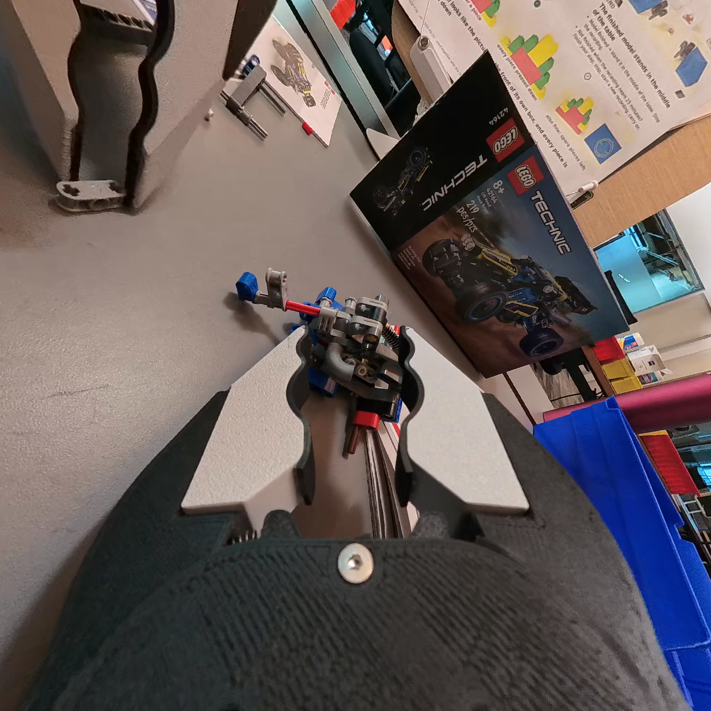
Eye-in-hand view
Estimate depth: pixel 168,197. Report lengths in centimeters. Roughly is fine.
15 centimeters
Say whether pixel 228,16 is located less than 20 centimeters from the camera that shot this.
yes
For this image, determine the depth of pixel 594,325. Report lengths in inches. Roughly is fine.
11 inches
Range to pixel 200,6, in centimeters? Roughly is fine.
11 centimeters
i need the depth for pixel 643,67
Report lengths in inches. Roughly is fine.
12 inches
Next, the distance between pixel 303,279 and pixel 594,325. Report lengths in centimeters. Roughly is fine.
28 centimeters
